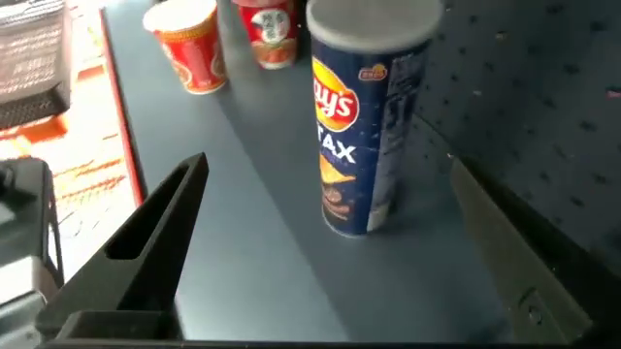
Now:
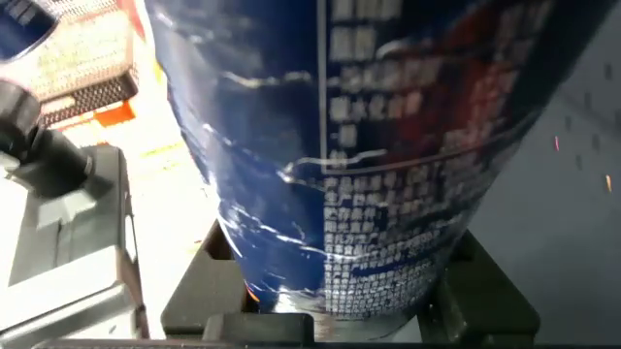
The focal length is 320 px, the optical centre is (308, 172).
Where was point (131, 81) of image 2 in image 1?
[60, 97]
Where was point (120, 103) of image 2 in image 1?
[49, 118]
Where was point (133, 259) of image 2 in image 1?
[55, 268]
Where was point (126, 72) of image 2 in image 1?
[54, 88]
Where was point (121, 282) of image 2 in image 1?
[35, 290]
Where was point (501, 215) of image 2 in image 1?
hidden
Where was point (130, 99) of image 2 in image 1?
[61, 114]
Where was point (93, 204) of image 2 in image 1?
[12, 216]
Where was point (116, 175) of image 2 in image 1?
[40, 188]
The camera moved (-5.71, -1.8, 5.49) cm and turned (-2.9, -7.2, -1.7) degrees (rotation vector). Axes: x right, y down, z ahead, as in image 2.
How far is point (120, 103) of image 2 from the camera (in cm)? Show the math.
Match in image 1: (49, 118)
Lens distortion: small
Without the rotation = (49, 118) rotated by (2.9, 7.2, 1.7) degrees = (109, 100)
Shift in x = 109 − 120 = -11 px
Pixels from centre = 109 − 308 = -199 px
Depth = (focal length × move right − pixels from centre × move ahead) / shift = (320 × (-5.71) − (-199) × 5.49) / (-11) = (-1827.2 − (-1092.51)) / (-11) = -734.69 / (-11) = 66.8 cm
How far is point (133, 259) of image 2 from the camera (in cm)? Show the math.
Match in image 1: (55, 268)
Lens distortion: small
Without the rotation = (55, 268) rotated by (2.9, 7.2, 1.7) degrees = (115, 237)
Shift in y = 237 − 259 = -22 px
Pixels from centre = 237 − 172 = 65 px
Depth = (focal length × move down − pixels from centre × move ahead) / shift = (320 × (-1.8) − 65 × 5.49) / (-22) = (-576 − 356.85) / (-22) = -932.85 / (-22) = 42.4 cm
